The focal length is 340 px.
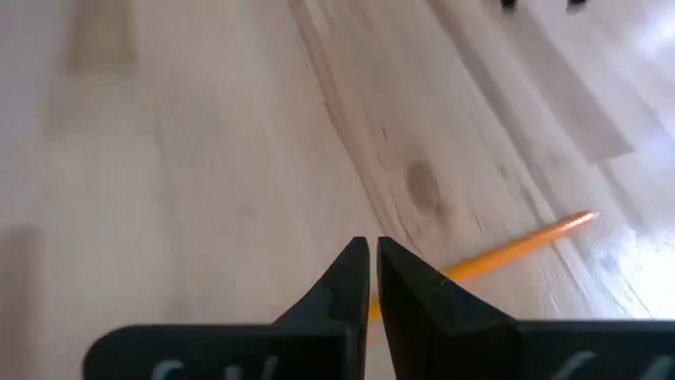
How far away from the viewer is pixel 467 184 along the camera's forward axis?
0.164 m

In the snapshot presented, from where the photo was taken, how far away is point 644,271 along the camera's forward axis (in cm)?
16.6

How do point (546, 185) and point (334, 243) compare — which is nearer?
point (334, 243)

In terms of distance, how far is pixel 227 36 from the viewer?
6.65 inches

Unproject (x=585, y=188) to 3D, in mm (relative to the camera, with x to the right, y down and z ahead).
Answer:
(128, -1, 181)

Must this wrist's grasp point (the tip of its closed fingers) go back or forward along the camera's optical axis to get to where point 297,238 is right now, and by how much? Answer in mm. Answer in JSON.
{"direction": "forward", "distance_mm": 24}

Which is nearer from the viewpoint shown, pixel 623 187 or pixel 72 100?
pixel 72 100

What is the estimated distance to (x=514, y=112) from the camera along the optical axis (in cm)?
19.4

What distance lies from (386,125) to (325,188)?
4.8cm

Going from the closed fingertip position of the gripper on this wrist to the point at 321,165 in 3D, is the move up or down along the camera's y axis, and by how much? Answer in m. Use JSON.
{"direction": "up", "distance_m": 0.029}

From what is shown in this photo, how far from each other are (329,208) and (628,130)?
0.201 m

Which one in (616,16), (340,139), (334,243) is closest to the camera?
(334,243)

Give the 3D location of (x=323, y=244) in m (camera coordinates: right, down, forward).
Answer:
(-0.009, 0.021, 0.134)

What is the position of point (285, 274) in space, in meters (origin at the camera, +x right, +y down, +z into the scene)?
(-0.022, 0.031, 0.126)

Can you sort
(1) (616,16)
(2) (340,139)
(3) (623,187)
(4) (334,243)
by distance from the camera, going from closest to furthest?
(4) (334,243)
(2) (340,139)
(3) (623,187)
(1) (616,16)

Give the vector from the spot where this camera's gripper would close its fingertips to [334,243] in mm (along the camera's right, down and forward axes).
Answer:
(-15, 3, 27)

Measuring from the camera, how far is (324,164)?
15.0 cm

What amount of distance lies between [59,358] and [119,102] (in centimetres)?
9.5

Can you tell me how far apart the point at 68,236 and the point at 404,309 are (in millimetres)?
115

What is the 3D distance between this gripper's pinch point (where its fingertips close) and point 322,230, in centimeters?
3.4

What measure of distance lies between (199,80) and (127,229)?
0.073 metres

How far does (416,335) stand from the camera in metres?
0.067

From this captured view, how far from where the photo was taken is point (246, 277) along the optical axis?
0.402 feet

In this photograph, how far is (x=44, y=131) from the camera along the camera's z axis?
0.421 feet

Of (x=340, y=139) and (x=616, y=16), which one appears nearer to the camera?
(x=340, y=139)

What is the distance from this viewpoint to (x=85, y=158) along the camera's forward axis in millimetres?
127

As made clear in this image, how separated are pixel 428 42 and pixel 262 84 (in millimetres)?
106
